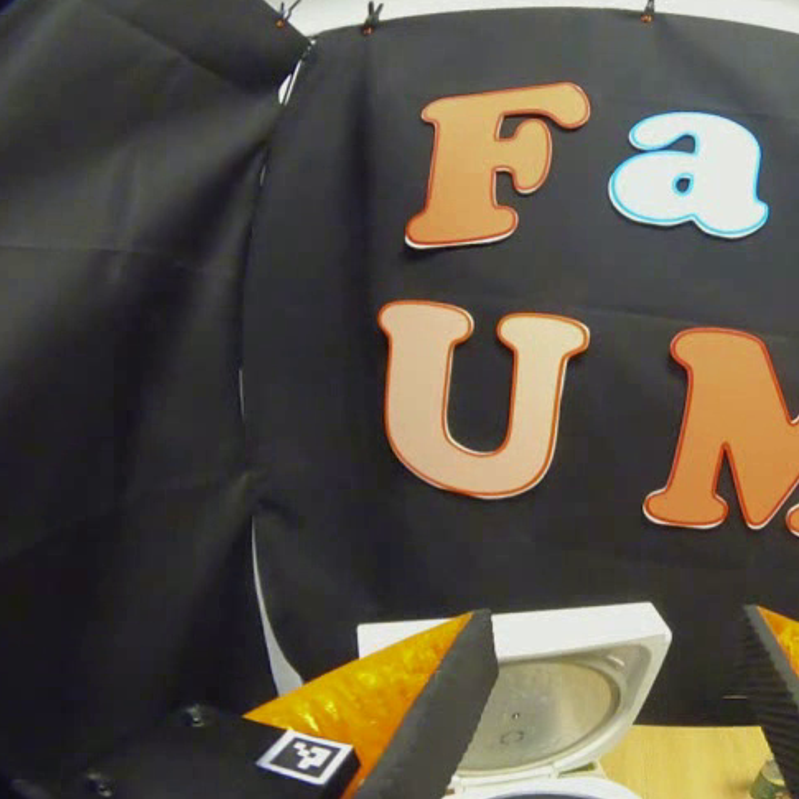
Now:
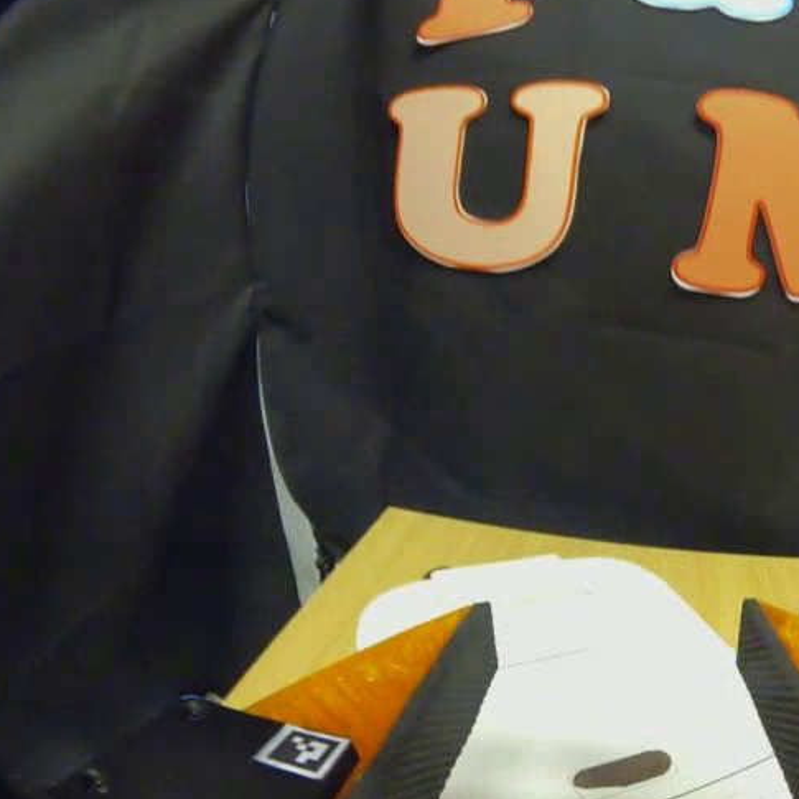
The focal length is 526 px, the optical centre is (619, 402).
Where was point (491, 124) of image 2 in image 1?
[477, 351]
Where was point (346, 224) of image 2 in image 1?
[338, 421]
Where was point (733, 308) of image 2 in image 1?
[699, 537]
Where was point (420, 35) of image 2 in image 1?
[409, 236]
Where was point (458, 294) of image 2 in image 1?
[448, 509]
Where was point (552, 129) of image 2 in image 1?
[535, 366]
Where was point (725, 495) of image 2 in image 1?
[690, 681]
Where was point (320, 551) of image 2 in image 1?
hidden
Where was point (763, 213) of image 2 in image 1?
[728, 453]
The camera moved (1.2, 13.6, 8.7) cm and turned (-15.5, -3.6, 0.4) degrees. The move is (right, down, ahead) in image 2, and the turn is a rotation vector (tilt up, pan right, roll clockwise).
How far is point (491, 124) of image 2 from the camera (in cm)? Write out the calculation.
Same point in image 1: (477, 351)
Lens distortion: too large to triangulate
Depth: about 53.6 cm
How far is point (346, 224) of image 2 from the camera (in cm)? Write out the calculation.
Same point in image 1: (338, 421)
Lens distortion: too large to triangulate
Depth: about 61.1 cm
